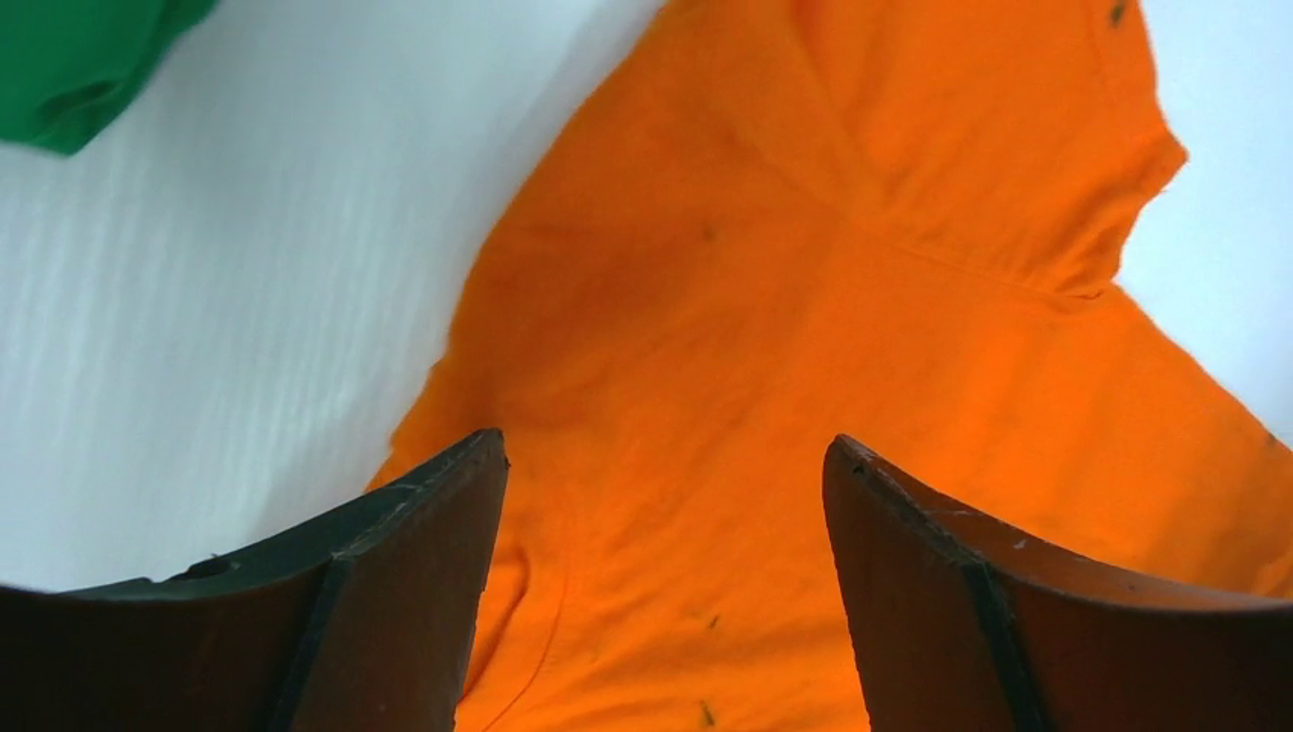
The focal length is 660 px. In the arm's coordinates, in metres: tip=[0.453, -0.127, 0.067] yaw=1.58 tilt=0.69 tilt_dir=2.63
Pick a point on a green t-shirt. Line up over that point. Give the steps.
Green t-shirt: pixel (83, 46)
Spot straight below the gripper: (596, 390)
Offset right in the image ≈ -0.096 m
Offset up in the image ≈ 0.082 m
Image right, in the arm's axes = (cos(yaw), sin(yaw)) = (cos(1.58), sin(1.58)) = (-0.009, 1.000)
Image up, in the arm's axes = (-sin(yaw), cos(yaw)) = (-1.000, -0.009)
Move = offset right × image right + offset up × image up = -0.096 × (-0.009, 1.000) + 0.082 × (-1.000, -0.009) = (-0.081, -0.097) m
New position = tip + move = (0.453, -0.127) + (-0.081, -0.097) = (0.372, -0.224) m
Length of the move = √((-0.081)² + (-0.097)²) = 0.126 m
Lined up to begin with (within 0.02 m)? 0.126 ≥ 0.02, so no
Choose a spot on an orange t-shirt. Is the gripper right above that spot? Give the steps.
Orange t-shirt: pixel (796, 260)
Spot straight below the gripper: (596, 390)
Offset right in the image ≈ 0.063 m
Offset up in the image ≈ 0.035 m
Image right, in the arm's axes = (cos(yaw), sin(yaw)) = (cos(1.58), sin(1.58)) = (-0.009, 1.000)
Image up, in the arm's axes = (-sin(yaw), cos(yaw)) = (-1.000, -0.009)
Move = offset right × image right + offset up × image up = 0.063 × (-0.009, 1.000) + 0.035 × (-1.000, -0.009) = (-0.036, 0.063) m
New position = tip + move = (0.453, -0.127) + (-0.036, 0.063) = (0.417, -0.064) m
Length of the move = √((-0.036)² + 0.063²) = 0.073 m
Lined up (within 0.02 m)? 0.073 ≥ 0.02, so no
